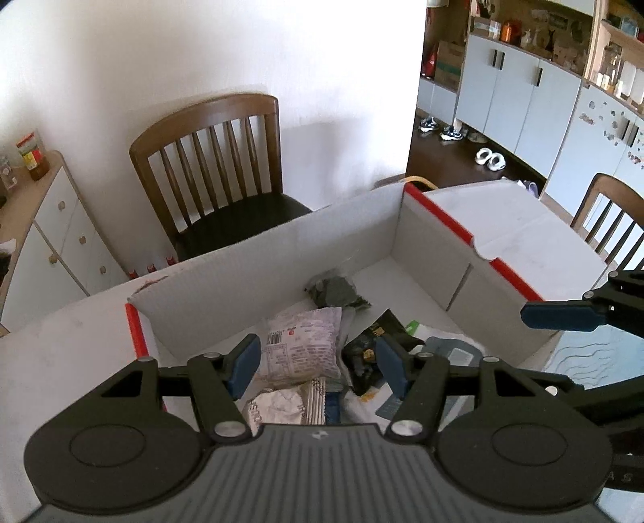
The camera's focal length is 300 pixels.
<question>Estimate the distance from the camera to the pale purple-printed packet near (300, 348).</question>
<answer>242 mm</answer>
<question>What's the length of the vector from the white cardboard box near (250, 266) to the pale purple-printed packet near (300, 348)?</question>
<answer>80 mm</answer>
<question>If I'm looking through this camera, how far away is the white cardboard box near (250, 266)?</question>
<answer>248 mm</answer>
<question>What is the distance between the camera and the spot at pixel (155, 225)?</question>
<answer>962 mm</answer>
